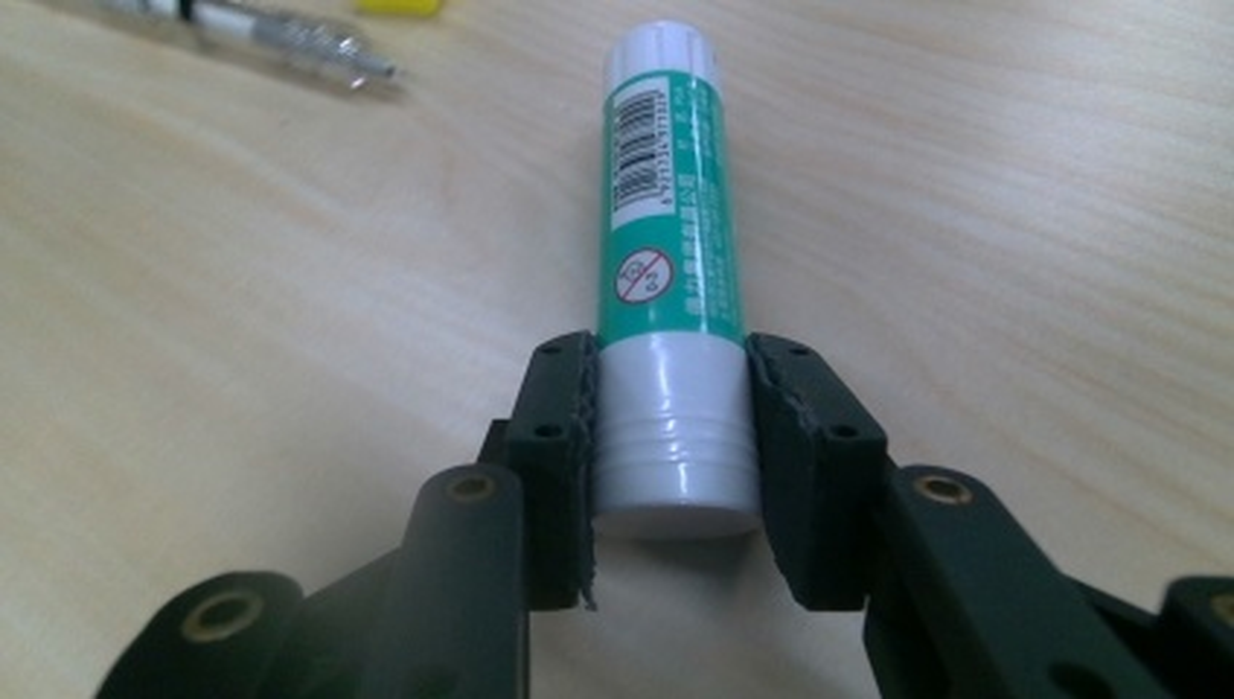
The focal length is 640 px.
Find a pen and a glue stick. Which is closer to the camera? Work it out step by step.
Pen: at (318, 45), depth ≈ 14.9 cm
Glue stick: at (673, 473), depth ≈ 8.0 cm
Compare the depths: 8.0 < 14.9
Closer: glue stick
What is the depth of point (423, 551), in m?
0.059
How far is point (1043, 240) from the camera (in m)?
0.134
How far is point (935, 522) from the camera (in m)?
0.063
